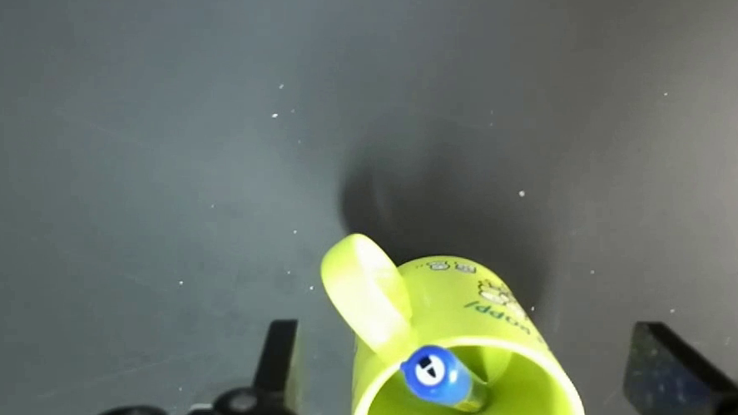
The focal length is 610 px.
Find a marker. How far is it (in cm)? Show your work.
Position in the image: (444, 383)
Opposite edges: (427, 401), (462, 363)
Span in pixels = sqrt((462 - 427)**2 + (401 - 363)**2) = 52 px
Physical span ~ 1.7 cm
Distance = focal length * physical span / span in pixels = 610 * 1.7 / 52 = 19.9 cm
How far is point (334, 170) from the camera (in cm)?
28.6
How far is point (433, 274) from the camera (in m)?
0.27
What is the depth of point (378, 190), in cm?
28.9
